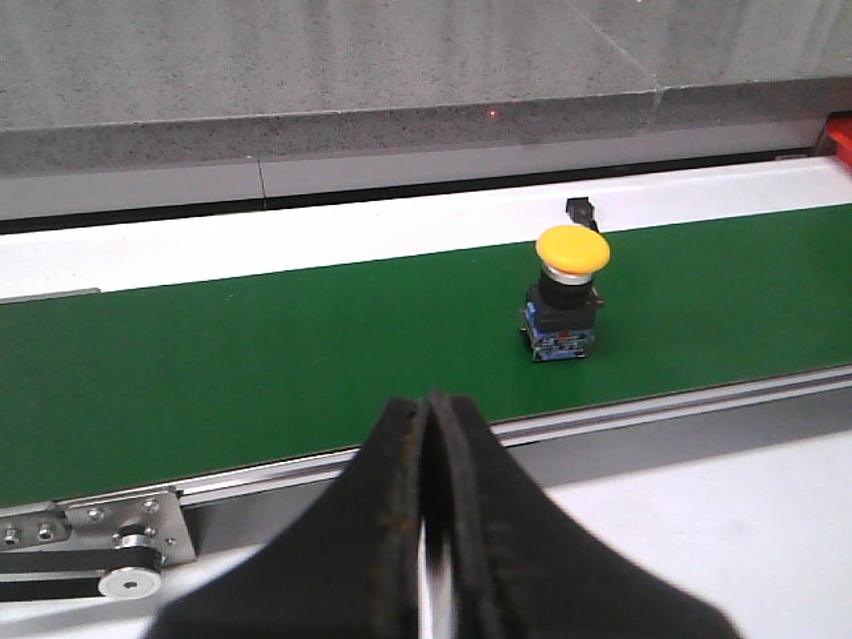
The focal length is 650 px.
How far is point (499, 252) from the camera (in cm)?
45.4
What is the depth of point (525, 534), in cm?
7.3
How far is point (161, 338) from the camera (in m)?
0.39
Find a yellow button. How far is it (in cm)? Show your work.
Location: (569, 249)
Opposite edges: (537, 249), (609, 249)
Apparent span = 609 - 537 = 72 px
True span ≈ 3.8 cm
Distance = focal length × true span / apparent span = 650 × 3.8 / 72 = 34.3 cm
